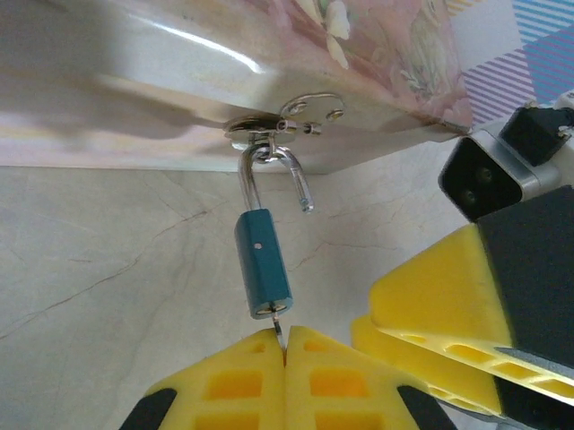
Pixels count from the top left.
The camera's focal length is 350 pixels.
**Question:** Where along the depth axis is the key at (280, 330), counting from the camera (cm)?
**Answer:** 8.7 centimeters

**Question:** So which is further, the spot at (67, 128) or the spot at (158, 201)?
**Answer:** the spot at (158, 201)

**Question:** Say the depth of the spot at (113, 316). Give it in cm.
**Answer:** 11.9 centimeters

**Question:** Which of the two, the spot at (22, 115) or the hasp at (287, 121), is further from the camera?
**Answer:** the hasp at (287, 121)

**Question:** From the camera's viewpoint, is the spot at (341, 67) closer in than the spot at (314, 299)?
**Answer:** yes

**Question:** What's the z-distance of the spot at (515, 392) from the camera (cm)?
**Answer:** 13.6 centimeters

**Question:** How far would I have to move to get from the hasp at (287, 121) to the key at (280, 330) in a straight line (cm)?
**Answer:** 5.6 centimeters

